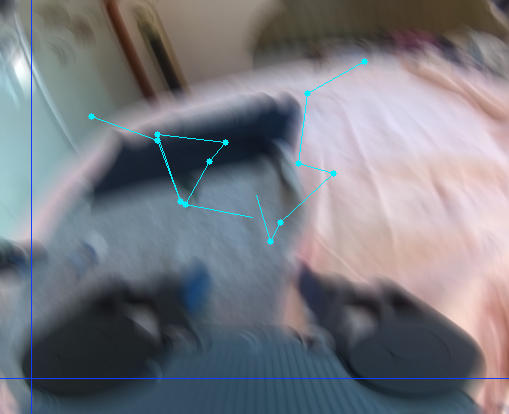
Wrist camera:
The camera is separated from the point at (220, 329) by 13.8 centimetres.
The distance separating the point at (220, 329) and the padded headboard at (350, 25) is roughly 147.2 centimetres.
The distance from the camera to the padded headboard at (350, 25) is 91.9 centimetres.
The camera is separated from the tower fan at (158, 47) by 99.3 centimetres.
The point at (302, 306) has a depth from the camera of 13.7 centimetres.
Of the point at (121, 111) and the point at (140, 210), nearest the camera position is the point at (140, 210).
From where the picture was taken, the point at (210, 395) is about 3.8 centimetres away.
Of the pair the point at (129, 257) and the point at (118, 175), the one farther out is the point at (118, 175).
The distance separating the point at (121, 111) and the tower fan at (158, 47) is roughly 45.5 centimetres.
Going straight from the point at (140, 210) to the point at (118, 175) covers 12.6 centimetres.
